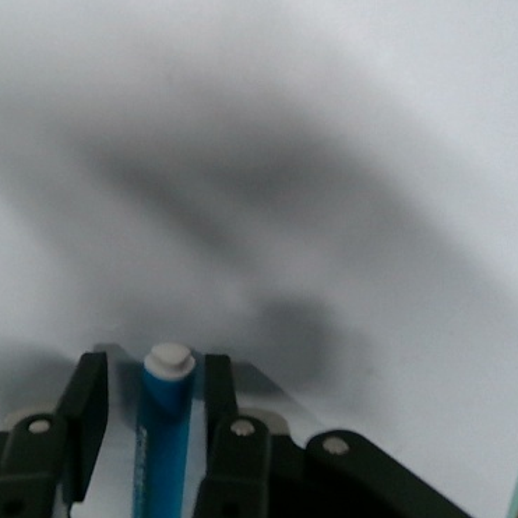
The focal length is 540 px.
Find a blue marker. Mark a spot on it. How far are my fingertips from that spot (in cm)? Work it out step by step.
Where the fingertips would meet: pixel (159, 389), depth: about 16.4 cm
Blue marker: pixel (168, 377), depth: about 15.2 cm
Ahead = object depth - fingertip depth = 15.2 - 16.4 = -1.2 cm
Right of the fingertips: about 0.3 cm
Down from the fingertips: about -0.7 cm
Distance = sqrt(ahead^2 + right^2 + down^2) = sqrt((-1.2)^2 + 0.3^2 + (-0.7)^2) = 1.4 cm
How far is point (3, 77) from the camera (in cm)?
15.3
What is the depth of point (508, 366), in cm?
15.9
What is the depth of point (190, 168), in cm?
15.4
